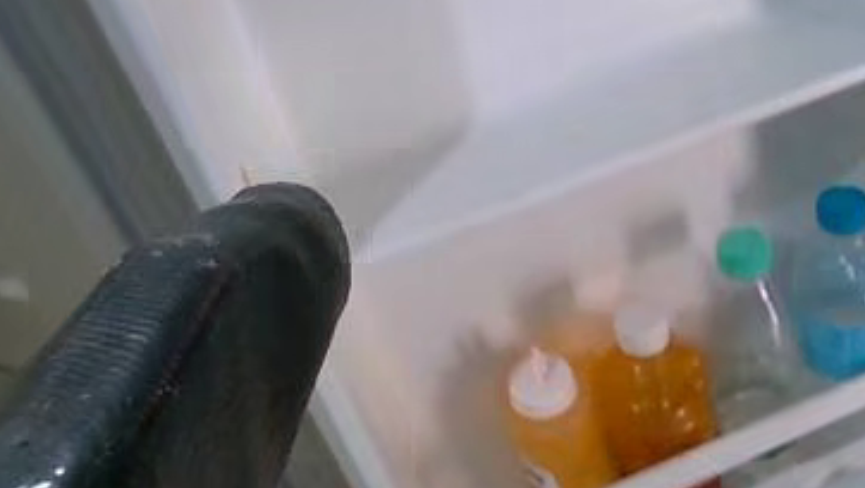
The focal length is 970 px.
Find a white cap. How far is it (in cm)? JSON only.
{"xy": [541, 388], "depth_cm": 57.5}
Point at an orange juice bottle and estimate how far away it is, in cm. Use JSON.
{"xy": [651, 388], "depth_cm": 57.7}
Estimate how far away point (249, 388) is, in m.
0.08
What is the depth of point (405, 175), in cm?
47.0
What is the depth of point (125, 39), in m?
0.33
